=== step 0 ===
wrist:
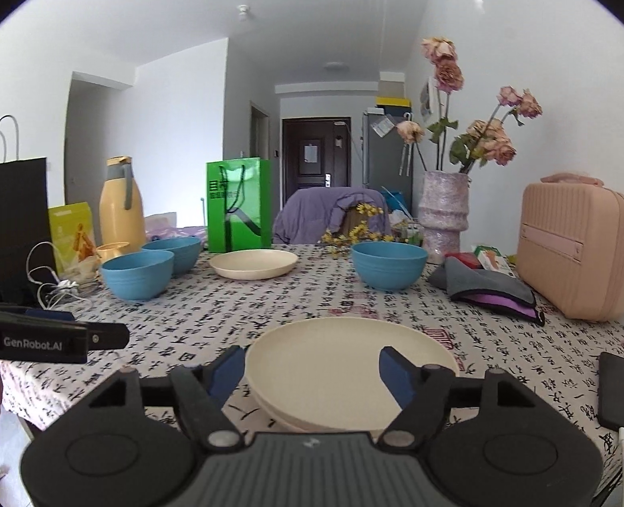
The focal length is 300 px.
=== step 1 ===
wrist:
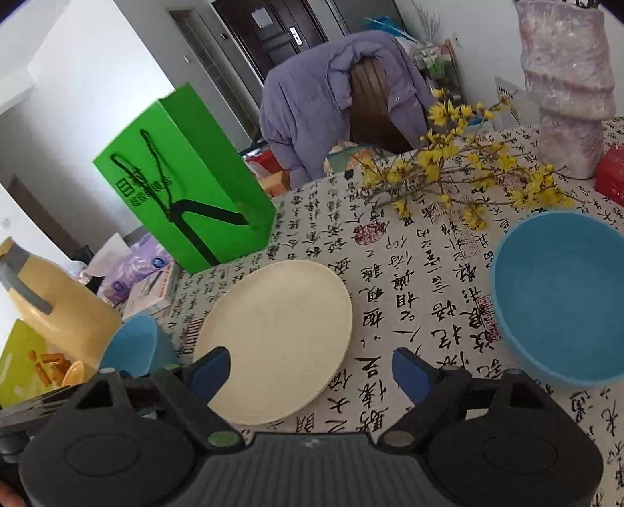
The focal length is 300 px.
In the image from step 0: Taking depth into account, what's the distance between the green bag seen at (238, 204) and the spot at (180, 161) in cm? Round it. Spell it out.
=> Two hundred sixty-one centimetres
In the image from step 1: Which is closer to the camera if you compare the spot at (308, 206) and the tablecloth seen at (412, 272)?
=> The tablecloth seen at (412, 272)
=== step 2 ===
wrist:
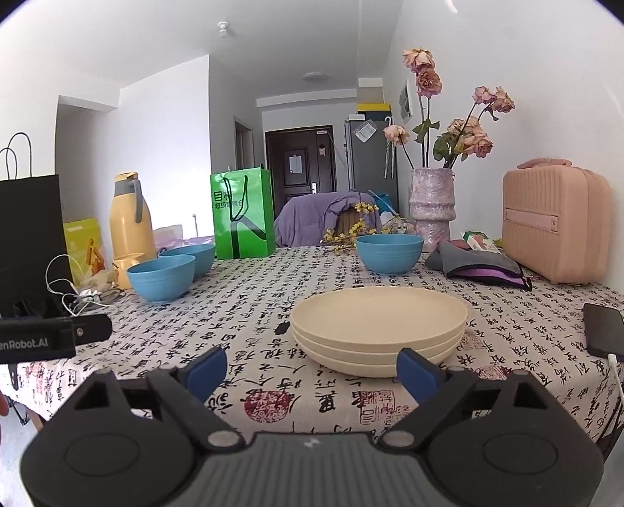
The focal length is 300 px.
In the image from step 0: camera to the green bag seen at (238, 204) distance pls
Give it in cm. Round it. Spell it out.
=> Eighty centimetres
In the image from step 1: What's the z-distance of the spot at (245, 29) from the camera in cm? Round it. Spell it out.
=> Three hundred thirty-two centimetres
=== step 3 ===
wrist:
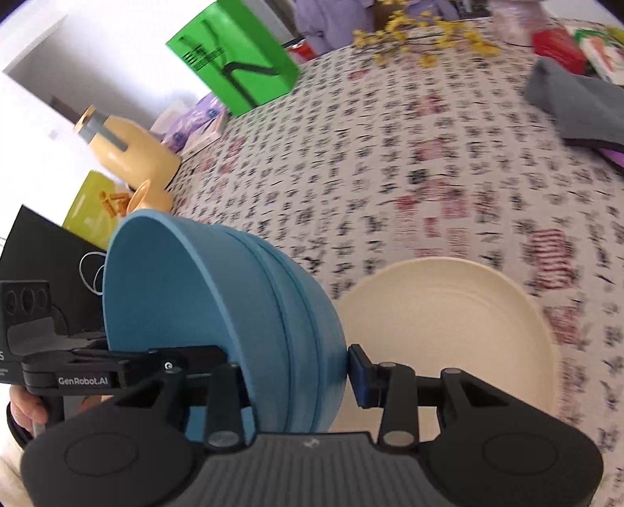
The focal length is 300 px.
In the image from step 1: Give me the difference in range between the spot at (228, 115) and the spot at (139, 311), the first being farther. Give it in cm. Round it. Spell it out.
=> Two hundred forty-one centimetres
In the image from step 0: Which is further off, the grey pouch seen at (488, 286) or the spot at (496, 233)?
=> The spot at (496, 233)
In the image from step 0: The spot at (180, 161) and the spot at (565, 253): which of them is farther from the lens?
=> The spot at (180, 161)
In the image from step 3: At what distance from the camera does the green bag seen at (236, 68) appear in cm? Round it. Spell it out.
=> Fifty-three centimetres
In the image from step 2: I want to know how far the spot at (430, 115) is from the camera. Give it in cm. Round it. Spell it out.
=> One hundred seventy centimetres
